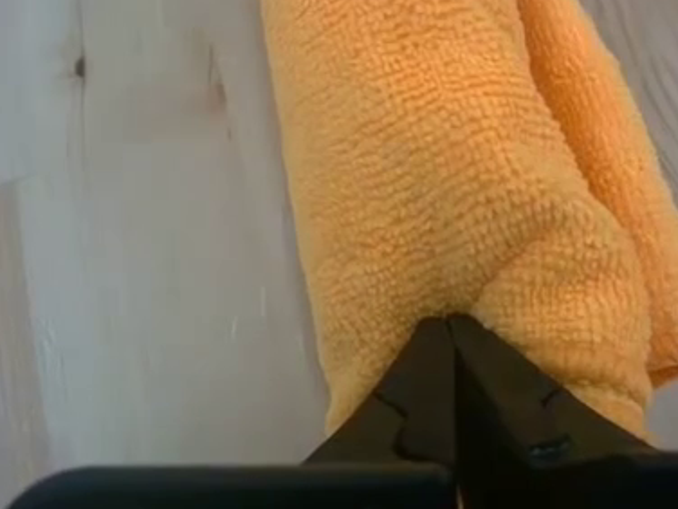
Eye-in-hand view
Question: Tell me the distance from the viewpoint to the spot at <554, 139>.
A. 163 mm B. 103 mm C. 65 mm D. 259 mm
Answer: B.

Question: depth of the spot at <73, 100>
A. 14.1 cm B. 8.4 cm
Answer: A.

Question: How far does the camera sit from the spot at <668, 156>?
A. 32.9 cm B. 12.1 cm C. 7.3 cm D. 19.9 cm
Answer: B.

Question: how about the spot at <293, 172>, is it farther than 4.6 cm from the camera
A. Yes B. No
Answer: A.

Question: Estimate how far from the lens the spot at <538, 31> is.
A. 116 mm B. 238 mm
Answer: A.

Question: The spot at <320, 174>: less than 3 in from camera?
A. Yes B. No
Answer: B.

